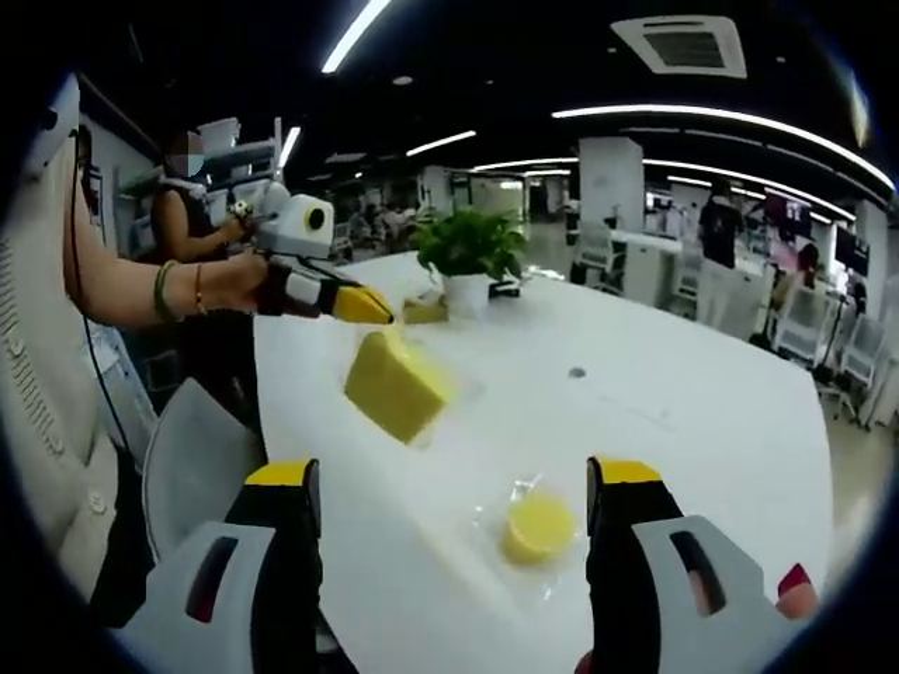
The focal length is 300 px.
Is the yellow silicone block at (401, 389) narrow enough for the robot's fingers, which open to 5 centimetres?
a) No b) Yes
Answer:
a
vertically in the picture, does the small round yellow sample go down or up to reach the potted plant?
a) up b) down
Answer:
a
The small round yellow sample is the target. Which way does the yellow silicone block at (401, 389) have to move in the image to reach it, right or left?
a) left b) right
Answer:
b
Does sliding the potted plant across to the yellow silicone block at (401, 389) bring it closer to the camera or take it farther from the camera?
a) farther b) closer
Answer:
b
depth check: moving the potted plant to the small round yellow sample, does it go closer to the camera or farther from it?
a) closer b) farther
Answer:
a
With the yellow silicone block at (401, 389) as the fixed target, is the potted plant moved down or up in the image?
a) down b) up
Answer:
a
